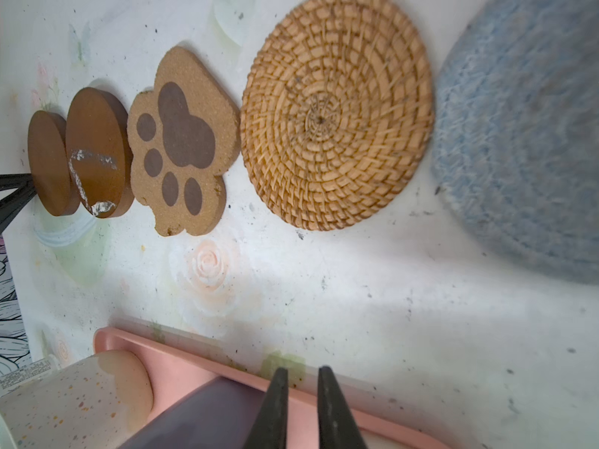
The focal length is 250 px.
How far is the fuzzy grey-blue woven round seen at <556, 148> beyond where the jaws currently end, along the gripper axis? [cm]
That'd be 3.0 cm.
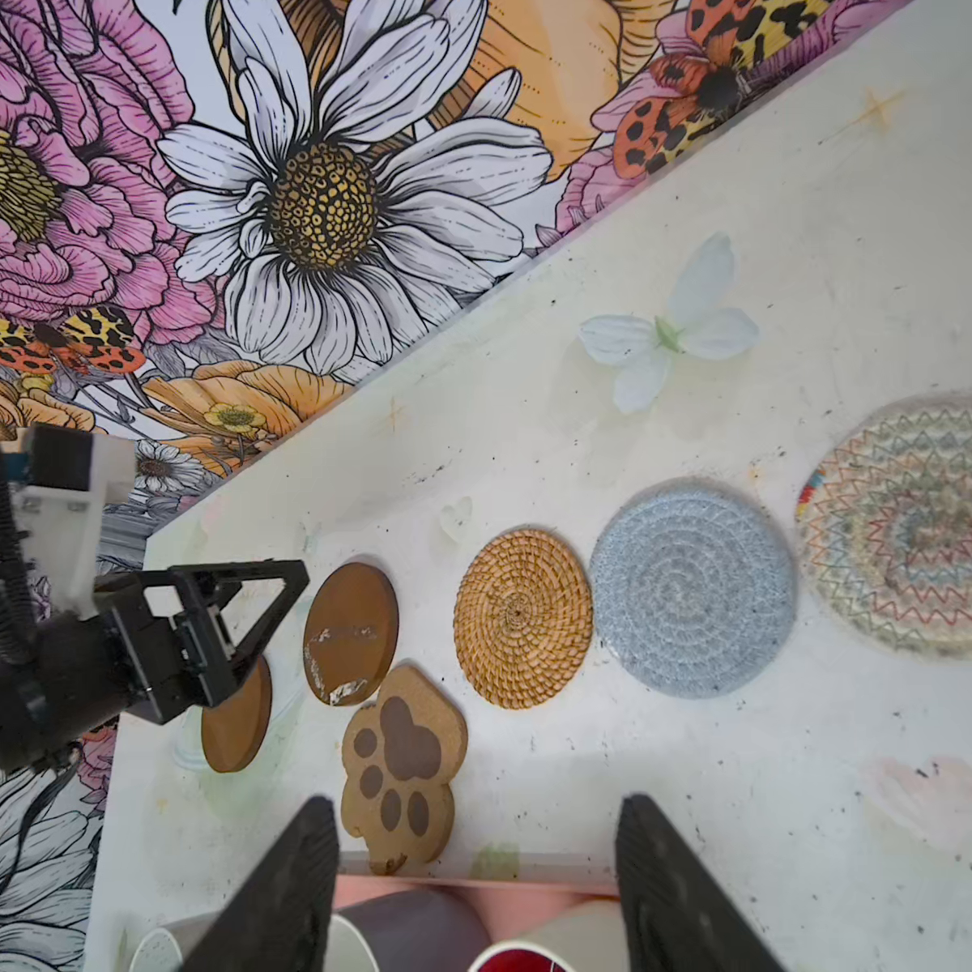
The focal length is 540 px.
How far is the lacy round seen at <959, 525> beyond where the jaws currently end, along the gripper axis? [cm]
That'd be 13.6 cm.
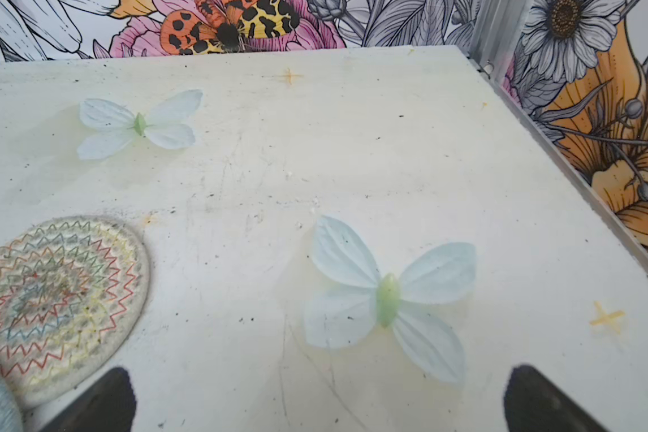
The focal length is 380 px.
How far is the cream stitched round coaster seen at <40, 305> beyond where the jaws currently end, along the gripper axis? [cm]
That'd be 8.9 cm.
